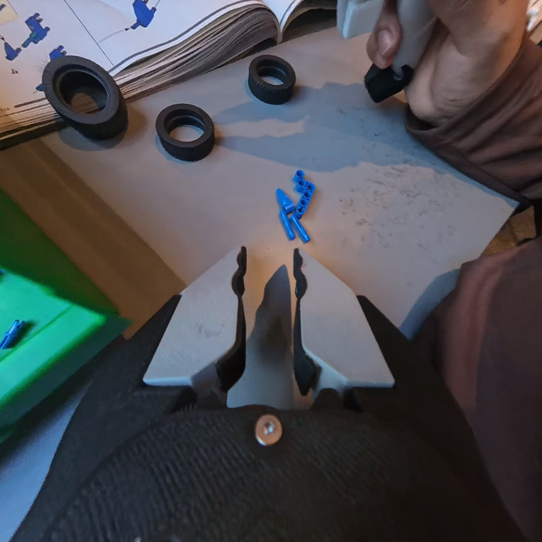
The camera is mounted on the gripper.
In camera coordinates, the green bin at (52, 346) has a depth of 0.090 metres.
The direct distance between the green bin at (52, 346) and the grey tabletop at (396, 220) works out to 0.236 metres.
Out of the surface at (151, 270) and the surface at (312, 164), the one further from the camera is the surface at (312, 164).
